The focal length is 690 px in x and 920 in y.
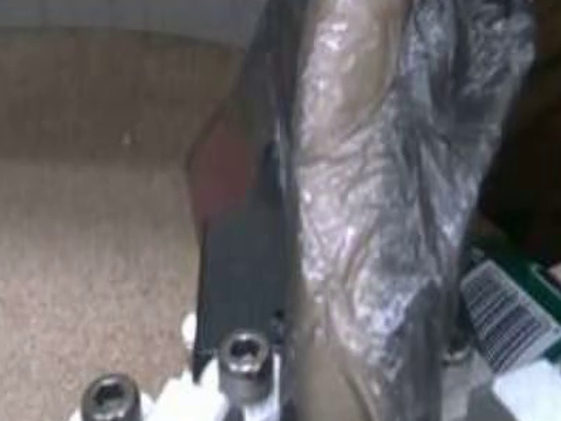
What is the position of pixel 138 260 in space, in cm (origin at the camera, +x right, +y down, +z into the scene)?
(-10.9, 2.9, 53.0)

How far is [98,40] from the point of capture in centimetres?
61.1

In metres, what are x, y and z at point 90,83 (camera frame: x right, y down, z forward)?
(-0.166, -0.083, 0.594)

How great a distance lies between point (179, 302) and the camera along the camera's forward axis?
1.699ft

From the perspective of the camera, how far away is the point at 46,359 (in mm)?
494

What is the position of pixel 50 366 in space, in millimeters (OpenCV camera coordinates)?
(-165, 84, 492)

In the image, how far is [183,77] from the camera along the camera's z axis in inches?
23.56

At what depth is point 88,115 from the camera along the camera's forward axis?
0.580 m

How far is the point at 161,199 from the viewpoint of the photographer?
55.1 centimetres

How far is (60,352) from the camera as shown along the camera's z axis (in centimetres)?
49.6

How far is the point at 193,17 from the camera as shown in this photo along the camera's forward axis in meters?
0.588

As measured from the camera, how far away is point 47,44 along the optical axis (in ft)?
1.994
